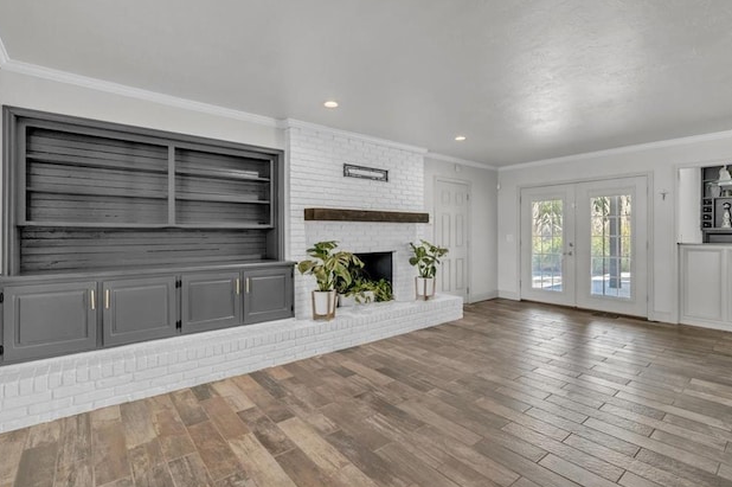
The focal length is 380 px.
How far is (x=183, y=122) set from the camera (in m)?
3.65

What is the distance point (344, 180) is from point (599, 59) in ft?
9.50

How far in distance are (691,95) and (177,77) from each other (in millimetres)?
4585

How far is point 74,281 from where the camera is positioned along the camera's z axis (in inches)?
115

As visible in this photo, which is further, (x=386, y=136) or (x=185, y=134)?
(x=386, y=136)

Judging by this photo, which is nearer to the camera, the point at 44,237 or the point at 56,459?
the point at 56,459

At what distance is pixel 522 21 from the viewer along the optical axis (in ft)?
7.49

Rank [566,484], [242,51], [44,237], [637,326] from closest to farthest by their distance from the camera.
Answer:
1. [566,484]
2. [242,51]
3. [44,237]
4. [637,326]

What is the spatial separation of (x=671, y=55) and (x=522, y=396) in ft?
8.95

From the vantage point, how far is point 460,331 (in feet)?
16.2

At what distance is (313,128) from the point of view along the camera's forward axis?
176 inches

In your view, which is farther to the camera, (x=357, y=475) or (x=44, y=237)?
(x=44, y=237)

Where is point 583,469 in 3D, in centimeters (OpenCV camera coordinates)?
(119, 123, 208)

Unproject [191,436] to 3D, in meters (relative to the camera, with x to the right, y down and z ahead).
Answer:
(-1.12, 1.24, 2.41)

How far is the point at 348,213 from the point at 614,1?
124 inches

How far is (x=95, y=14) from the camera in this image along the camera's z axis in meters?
2.21

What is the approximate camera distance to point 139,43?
99.8 inches

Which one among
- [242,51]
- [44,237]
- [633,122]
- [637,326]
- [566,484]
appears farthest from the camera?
[637,326]

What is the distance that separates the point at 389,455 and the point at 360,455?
0.17m

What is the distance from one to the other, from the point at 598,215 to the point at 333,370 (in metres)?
4.96

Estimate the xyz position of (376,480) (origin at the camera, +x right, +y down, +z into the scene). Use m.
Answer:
(0.05, 1.24, 1.99)

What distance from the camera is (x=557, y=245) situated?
6.51m

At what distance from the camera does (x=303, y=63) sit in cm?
286
